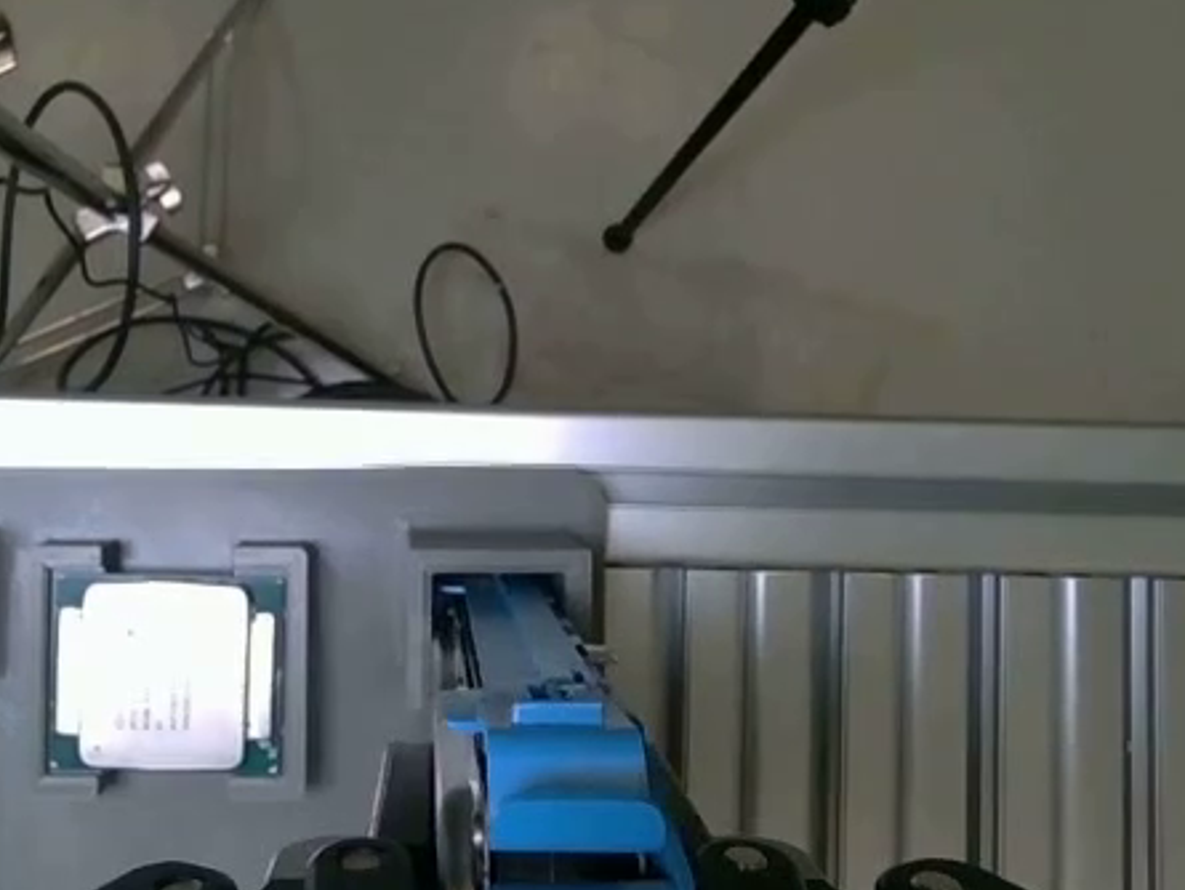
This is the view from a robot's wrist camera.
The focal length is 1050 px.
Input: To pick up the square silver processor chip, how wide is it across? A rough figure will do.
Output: 4 cm
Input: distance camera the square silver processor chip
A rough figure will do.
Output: 24 cm
